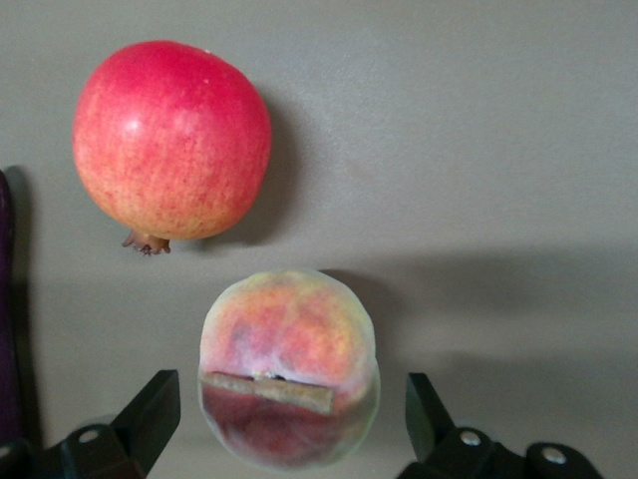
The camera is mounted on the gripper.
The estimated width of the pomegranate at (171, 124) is 7.4 centimetres.
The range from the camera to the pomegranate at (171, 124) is 13.0 centimetres.
